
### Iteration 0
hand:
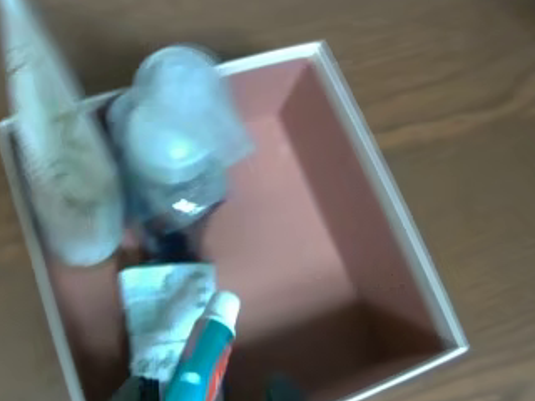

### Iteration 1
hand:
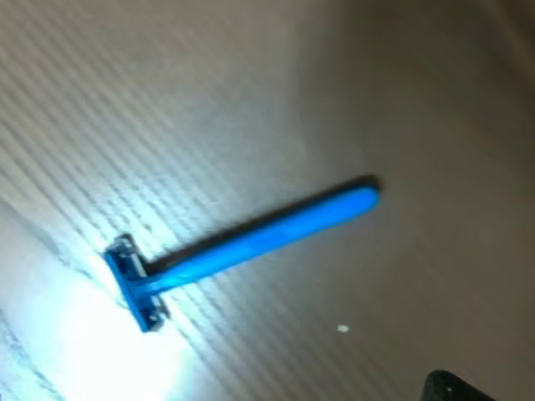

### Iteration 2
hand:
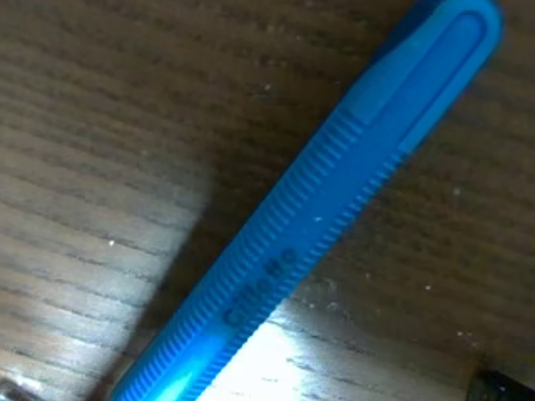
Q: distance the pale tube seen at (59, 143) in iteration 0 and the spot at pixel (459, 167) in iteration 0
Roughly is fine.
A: The vector from the pale tube seen at (59, 143) in iteration 0 to the spot at pixel (459, 167) in iteration 0 has a length of 33 centimeters.
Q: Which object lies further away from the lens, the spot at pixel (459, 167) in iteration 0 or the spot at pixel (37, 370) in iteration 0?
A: Of the spot at pixel (459, 167) in iteration 0 and the spot at pixel (37, 370) in iteration 0, the one with the larger depth is the spot at pixel (459, 167) in iteration 0.
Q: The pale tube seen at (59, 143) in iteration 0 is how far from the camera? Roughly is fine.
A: The pale tube seen at (59, 143) in iteration 0 sits 18 centimeters from the camera.
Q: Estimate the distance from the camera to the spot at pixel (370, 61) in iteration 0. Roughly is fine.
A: The spot at pixel (370, 61) in iteration 0 appears at a camera distance of 45 centimeters.
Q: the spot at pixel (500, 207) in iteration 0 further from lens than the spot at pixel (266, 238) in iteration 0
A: Yes.
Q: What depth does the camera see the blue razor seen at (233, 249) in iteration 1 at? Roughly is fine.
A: In camera coordinates, the blue razor seen at (233, 249) in iteration 1 has a depth of 23 centimeters.
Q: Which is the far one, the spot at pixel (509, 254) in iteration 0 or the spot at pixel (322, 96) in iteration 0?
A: Of the two, the spot at pixel (509, 254) in iteration 0 and the spot at pixel (322, 96) in iteration 0, the farther is the spot at pixel (509, 254) in iteration 0.
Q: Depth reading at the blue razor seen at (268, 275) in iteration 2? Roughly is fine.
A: The photo places the blue razor seen at (268, 275) in iteration 2 at a depth of 8 centimeters.
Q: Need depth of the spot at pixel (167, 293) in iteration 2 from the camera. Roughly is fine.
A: The estimated depth of the spot at pixel (167, 293) in iteration 2 from the camera is 9 centimeters.
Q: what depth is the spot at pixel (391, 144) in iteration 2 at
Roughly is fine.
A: Relative to the camera, the spot at pixel (391, 144) in iteration 2 sits at a depth of 7 centimeters.
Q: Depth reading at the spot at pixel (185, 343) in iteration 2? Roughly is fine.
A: The camera sees the spot at pixel (185, 343) in iteration 2 at a depth of 8 centimeters.
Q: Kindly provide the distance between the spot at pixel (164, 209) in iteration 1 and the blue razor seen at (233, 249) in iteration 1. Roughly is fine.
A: Measured in 3D, the distance from the spot at pixel (164, 209) in iteration 1 to the blue razor seen at (233, 249) in iteration 1 is 3 centimeters.
